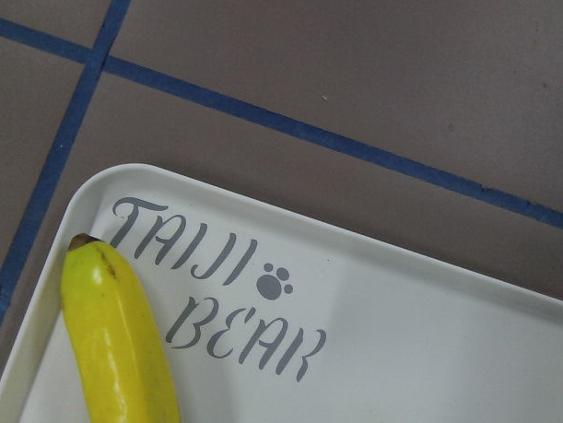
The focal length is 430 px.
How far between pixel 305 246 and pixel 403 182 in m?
0.07

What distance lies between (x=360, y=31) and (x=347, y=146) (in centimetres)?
7.2

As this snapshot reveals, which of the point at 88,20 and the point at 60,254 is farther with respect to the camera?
the point at 88,20

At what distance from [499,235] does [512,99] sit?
8.5cm

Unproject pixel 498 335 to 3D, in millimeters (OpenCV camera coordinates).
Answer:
(123, 71, 243)

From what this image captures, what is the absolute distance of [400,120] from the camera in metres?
0.26

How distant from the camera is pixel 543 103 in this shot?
0.27 metres

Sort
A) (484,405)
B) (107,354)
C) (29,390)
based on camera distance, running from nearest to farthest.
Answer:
1. (107,354)
2. (29,390)
3. (484,405)

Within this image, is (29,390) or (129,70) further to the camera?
(129,70)

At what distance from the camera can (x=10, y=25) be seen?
23.5 cm

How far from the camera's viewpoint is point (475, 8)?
0.27 metres

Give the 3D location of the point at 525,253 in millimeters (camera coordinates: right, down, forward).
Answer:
(145, 25, 253)

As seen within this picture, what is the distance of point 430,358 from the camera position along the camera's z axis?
0.777 ft

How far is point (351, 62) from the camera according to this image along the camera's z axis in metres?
0.26

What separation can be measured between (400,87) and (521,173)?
9.1 cm

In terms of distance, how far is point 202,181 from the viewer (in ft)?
0.78

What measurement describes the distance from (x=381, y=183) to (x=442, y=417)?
0.13 m

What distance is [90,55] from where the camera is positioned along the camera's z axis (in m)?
0.24

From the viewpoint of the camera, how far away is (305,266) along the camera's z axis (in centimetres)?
23.6

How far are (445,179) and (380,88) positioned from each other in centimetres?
6.6

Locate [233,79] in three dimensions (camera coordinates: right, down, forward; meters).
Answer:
(-0.027, -0.075, 0.246)

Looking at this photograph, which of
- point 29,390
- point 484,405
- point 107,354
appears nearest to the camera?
point 107,354

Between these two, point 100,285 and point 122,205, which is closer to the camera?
point 100,285
